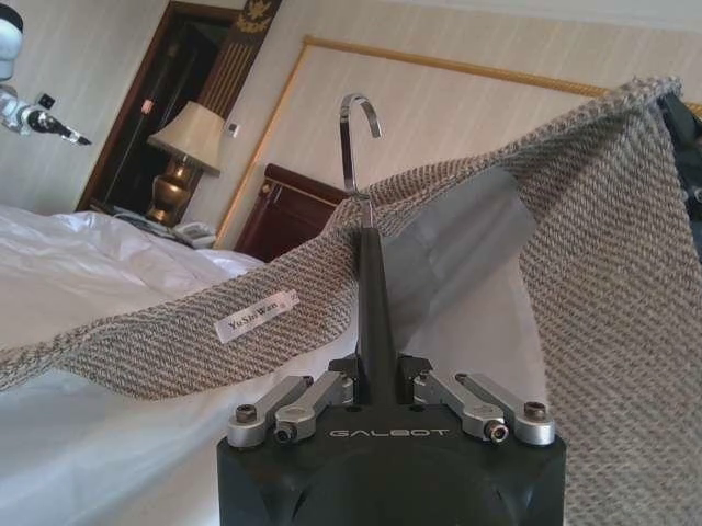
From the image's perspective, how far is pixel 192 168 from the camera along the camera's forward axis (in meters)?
2.56

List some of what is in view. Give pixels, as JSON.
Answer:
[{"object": "black hanger", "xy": [373, 318]}]

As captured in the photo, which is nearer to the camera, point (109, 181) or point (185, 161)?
point (185, 161)

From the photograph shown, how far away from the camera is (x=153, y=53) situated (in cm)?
326.5

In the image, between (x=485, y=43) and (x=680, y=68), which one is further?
(x=485, y=43)

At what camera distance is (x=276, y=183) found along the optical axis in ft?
7.83

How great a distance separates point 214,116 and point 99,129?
1.40 meters

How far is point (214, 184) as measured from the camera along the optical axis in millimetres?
2707

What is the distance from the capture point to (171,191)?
2478 millimetres

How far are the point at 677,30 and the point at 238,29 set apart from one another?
242.8cm

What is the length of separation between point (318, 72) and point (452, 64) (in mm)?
794

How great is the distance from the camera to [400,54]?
2263mm

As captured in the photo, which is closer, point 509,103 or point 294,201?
point 509,103

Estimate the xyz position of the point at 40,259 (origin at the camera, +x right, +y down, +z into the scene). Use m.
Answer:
(-0.749, -0.025, 1.022)

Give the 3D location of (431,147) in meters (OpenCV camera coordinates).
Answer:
(0.378, -0.593, 2.095)

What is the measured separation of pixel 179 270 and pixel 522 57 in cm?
176.4

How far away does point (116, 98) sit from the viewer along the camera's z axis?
10.788ft

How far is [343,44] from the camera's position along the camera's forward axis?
2.44 metres
